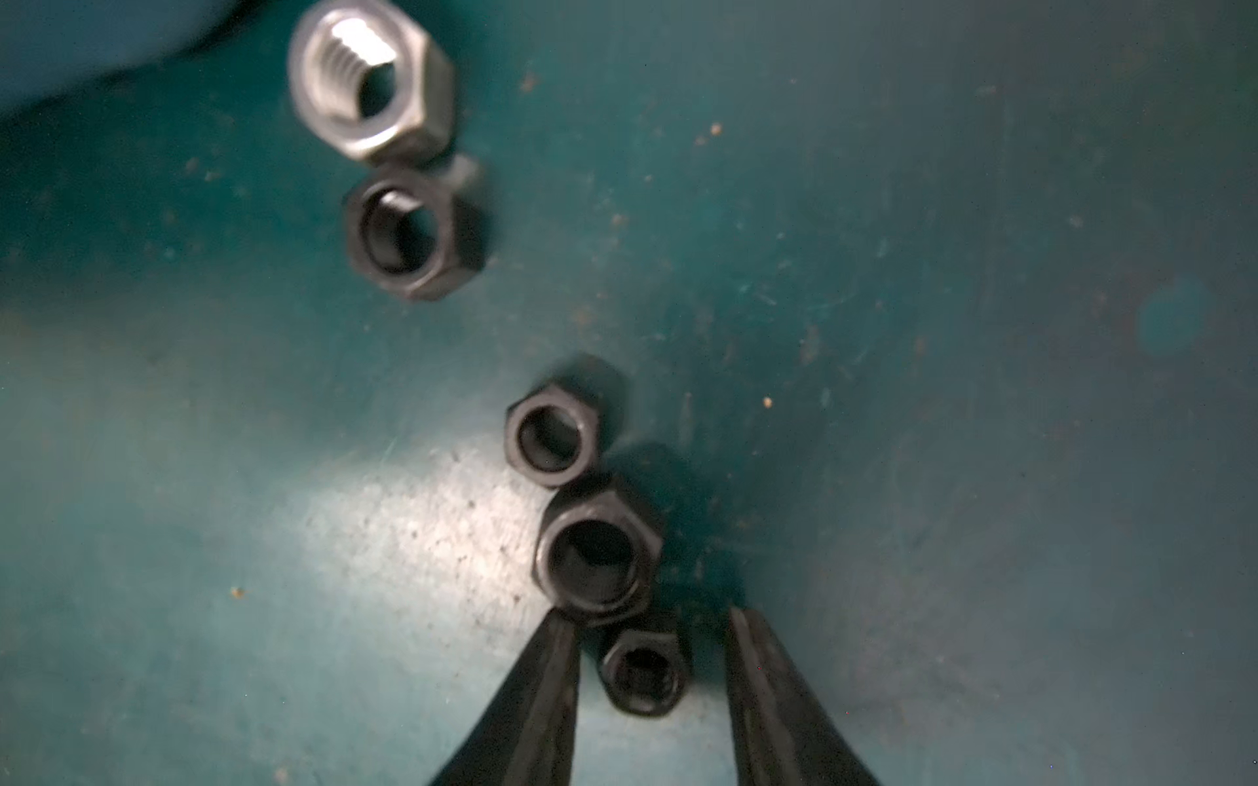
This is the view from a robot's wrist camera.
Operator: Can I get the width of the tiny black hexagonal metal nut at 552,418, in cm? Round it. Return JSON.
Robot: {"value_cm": 2}
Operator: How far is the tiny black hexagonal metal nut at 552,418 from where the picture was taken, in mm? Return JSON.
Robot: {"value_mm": 93}
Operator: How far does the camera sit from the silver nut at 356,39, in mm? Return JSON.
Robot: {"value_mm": 80}
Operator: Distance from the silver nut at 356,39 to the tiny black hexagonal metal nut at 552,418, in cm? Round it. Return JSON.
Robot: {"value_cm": 7}
